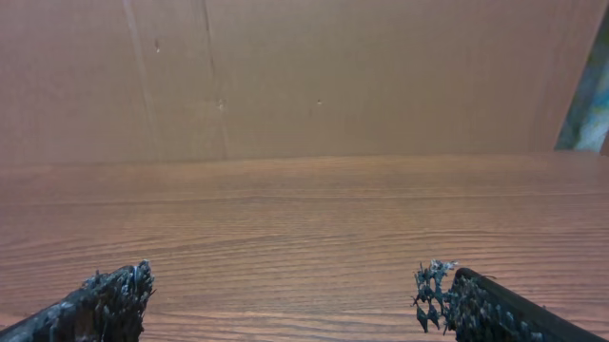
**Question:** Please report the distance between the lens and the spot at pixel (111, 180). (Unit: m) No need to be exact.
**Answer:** 0.58

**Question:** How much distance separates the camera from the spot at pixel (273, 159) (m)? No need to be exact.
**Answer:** 0.63

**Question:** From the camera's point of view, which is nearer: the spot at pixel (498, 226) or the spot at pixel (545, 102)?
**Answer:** spot at pixel (498, 226)

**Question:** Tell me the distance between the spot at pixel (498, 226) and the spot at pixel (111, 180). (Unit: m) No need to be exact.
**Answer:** 0.64

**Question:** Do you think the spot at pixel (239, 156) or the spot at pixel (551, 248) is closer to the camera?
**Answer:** spot at pixel (551, 248)

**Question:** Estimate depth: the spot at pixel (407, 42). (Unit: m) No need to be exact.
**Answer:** 0.53

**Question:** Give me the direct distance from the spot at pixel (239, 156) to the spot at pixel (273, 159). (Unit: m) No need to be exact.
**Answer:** 0.07

